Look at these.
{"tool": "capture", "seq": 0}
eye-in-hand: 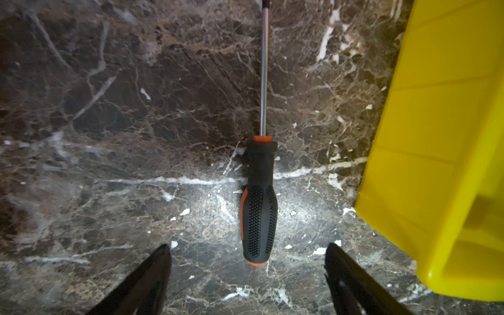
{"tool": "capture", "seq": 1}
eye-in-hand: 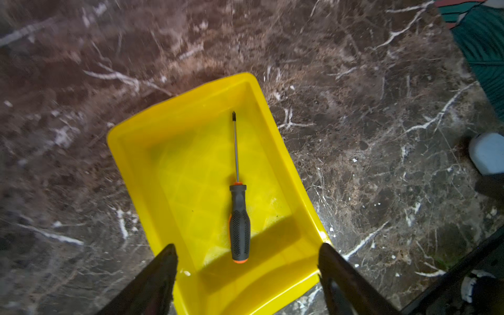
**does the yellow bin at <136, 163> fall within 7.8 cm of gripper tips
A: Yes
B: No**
B

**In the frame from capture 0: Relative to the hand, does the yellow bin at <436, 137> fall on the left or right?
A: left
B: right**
B

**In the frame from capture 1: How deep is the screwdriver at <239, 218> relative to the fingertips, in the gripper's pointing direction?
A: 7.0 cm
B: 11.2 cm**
B

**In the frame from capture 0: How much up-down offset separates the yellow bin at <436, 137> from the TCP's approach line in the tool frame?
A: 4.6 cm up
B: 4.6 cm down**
A

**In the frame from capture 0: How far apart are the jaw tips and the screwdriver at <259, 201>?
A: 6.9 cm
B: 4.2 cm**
B

